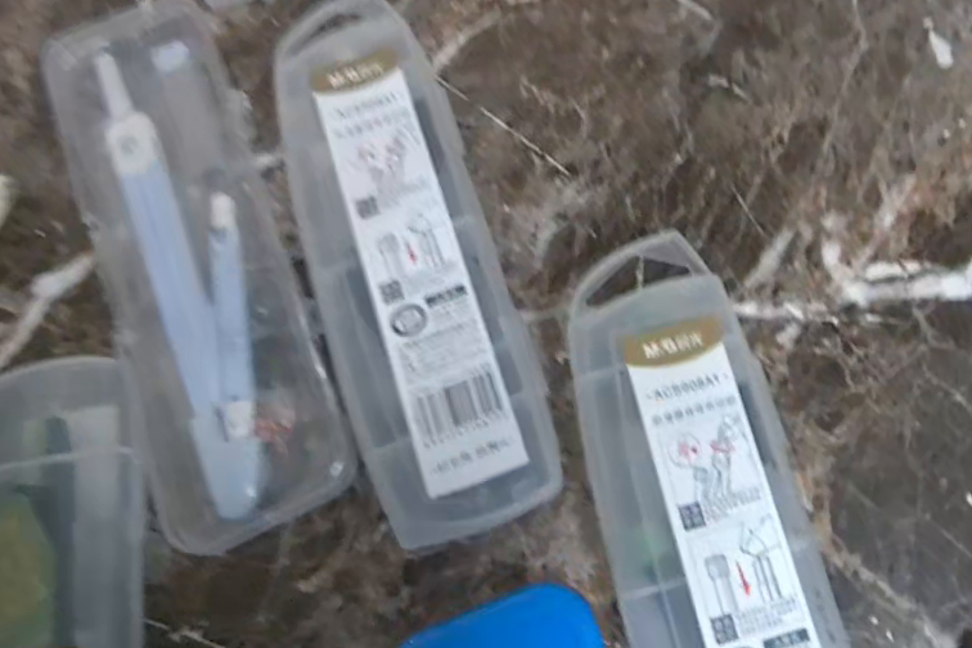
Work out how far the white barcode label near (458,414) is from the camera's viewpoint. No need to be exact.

Estimated at 20 centimetres.

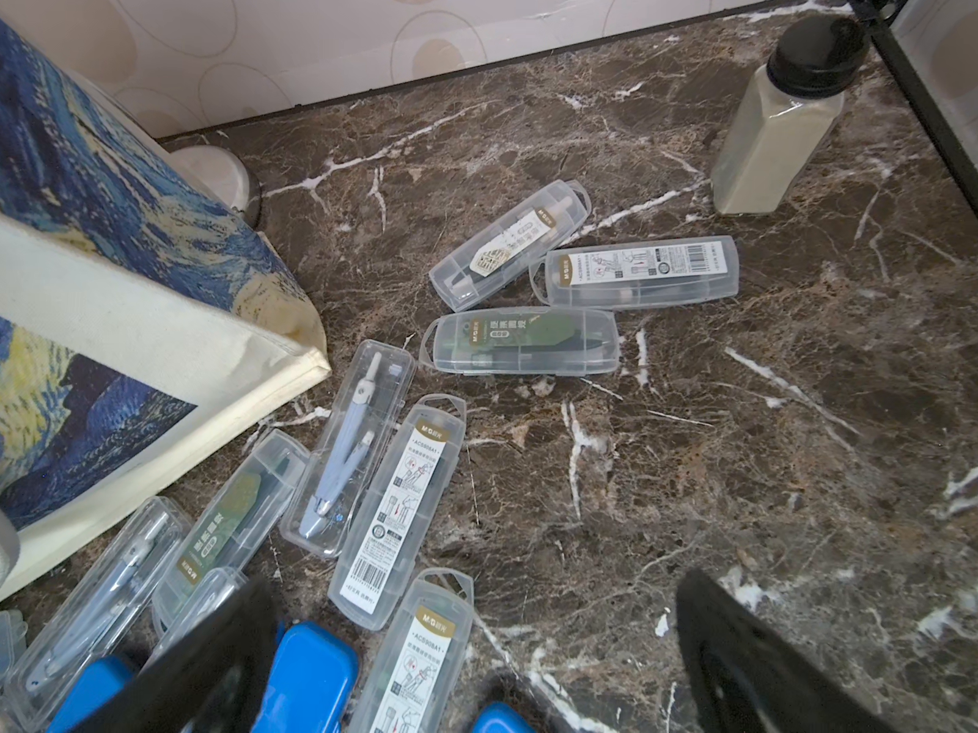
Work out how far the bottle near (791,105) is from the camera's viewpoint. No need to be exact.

Estimated at 23 centimetres.

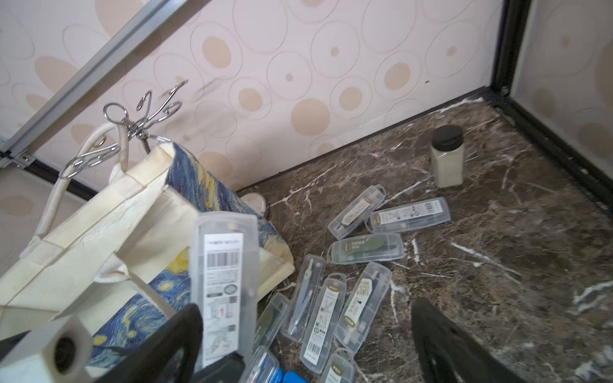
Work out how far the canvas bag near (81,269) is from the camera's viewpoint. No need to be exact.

Estimated at 37 centimetres.

